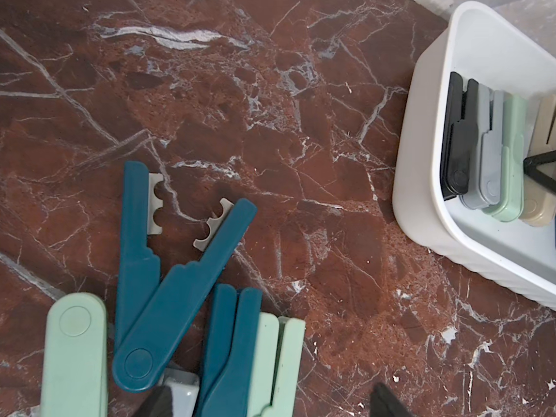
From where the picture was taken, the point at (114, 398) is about 209 mm away.
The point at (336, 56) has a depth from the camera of 351 mm.
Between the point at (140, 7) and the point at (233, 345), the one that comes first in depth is the point at (233, 345).
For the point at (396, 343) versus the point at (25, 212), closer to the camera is the point at (25, 212).
